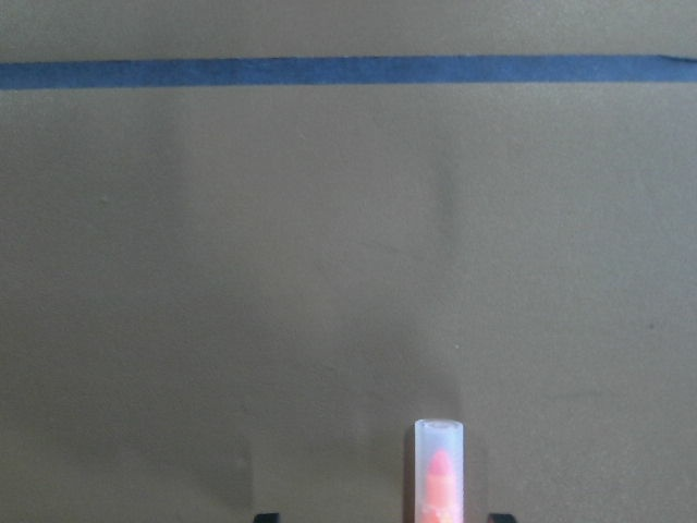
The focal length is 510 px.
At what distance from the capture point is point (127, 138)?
182 millimetres

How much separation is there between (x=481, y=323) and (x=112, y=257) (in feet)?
0.43

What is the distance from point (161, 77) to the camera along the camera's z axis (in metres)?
0.18

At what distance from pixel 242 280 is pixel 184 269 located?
0.02 meters

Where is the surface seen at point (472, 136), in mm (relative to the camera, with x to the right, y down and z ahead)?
(44, -45, 180)

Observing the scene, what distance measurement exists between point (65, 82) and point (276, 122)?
3.09 inches

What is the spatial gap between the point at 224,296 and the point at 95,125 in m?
0.08

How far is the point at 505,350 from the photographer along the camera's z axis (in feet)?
0.57

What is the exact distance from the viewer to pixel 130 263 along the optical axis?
179mm

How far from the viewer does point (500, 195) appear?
17.9 centimetres

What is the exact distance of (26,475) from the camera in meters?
0.17

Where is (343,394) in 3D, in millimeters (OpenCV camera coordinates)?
(-2, 45, 175)

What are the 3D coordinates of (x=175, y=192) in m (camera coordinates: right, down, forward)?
(-0.062, -0.026, 0.180)

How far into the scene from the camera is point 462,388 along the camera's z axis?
174 mm

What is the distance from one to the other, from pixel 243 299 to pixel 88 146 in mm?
79

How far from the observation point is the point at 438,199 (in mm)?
179

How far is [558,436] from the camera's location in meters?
0.17

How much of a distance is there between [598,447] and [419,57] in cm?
15.0
